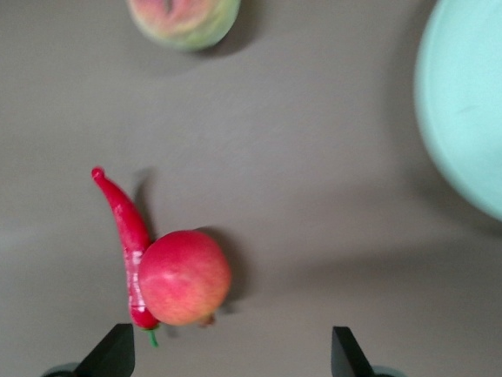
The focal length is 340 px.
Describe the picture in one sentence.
A gripper's camera looks down at a gray surface where a red chili pepper lies against a pomegranate, with a pink and green fruit at the top edge and a light turquoise round dish at the right.
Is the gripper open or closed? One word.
Open
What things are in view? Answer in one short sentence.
A red chili pepper, a pomegranate, part of a pink and green round fruit, part of a light turquoise plate or bowl, and two dark gripper fingers are in view.
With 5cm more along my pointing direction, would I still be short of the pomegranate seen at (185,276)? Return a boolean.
True
